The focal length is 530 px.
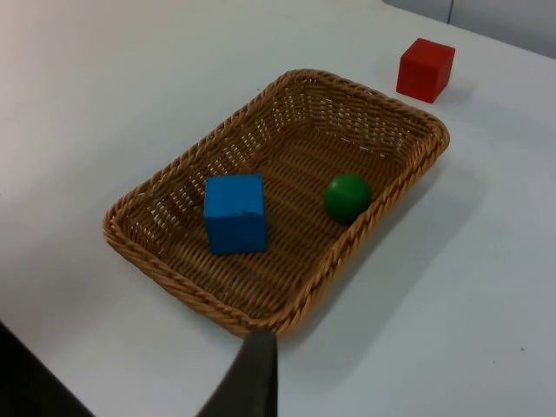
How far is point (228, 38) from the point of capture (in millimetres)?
751

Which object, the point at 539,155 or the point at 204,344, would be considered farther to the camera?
the point at 539,155

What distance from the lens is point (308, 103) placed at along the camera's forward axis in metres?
0.58

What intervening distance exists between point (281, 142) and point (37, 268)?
27.4 centimetres

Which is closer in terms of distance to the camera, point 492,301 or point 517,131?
point 492,301

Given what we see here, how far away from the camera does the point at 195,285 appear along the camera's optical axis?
0.41 metres

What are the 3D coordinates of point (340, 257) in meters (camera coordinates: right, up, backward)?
(0.051, -0.027, -0.417)

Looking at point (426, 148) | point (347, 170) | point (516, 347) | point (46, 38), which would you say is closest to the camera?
point (516, 347)

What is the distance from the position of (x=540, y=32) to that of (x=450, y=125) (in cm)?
24.2

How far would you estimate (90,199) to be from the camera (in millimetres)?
551

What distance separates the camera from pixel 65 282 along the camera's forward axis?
48.2cm

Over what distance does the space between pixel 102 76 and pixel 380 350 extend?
506mm

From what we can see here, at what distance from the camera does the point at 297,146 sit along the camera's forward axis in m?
0.57

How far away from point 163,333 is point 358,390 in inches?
6.51

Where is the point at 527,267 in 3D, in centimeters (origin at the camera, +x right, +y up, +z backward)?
(22.3, -3.9, -47.6)

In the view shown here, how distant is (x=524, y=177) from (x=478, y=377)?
0.24 m

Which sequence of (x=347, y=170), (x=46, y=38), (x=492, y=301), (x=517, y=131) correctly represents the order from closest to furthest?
(x=492, y=301)
(x=347, y=170)
(x=517, y=131)
(x=46, y=38)

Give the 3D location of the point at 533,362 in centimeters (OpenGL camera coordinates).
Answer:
(20.0, -10.8, -41.6)

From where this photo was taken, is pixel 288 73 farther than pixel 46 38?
No

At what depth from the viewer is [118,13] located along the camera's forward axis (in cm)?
80.7

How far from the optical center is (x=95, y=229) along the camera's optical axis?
1.714 ft

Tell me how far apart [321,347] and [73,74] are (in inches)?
19.90

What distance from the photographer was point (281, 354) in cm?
42.7
